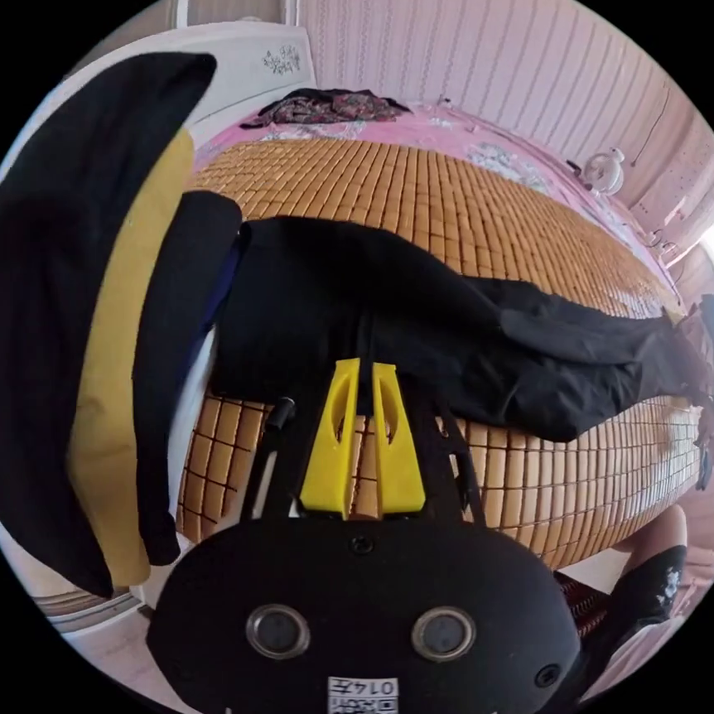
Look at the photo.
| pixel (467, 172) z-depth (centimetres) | 45 |
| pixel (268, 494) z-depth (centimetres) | 6 |
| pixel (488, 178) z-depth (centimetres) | 46 |
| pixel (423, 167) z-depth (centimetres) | 44 |
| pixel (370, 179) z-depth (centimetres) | 40 |
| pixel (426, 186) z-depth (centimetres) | 40 |
